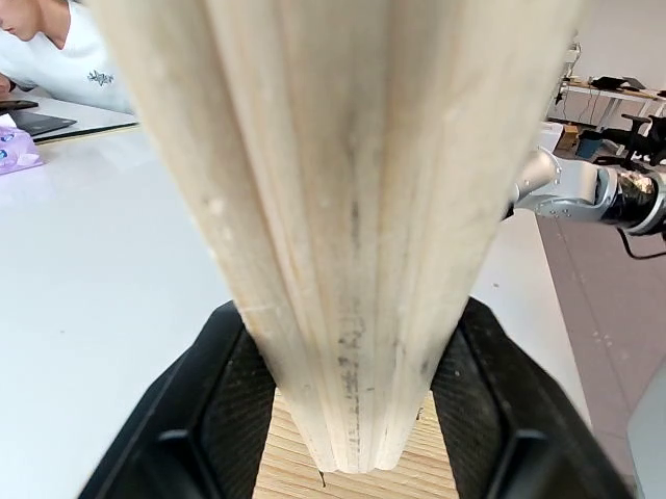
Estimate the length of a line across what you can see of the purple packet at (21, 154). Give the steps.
Physical size ≈ 7.3 cm
Edges: (21, 130), (21, 169)
Size in the image = 169 − 130 = 39 px
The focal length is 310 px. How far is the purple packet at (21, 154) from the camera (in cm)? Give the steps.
Distance from the camera = focal length × physical size ÷ size in the image = 310 × 7.3 ÷ 39 = 58.0 cm
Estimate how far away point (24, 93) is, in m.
0.968
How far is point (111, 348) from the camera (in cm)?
30.3
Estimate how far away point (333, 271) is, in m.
0.054
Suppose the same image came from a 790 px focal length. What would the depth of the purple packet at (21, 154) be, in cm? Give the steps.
Distance from the camera = focal length × physical size ÷ size in the image = 790 × 7.3 ÷ 39 = 147.9 cm
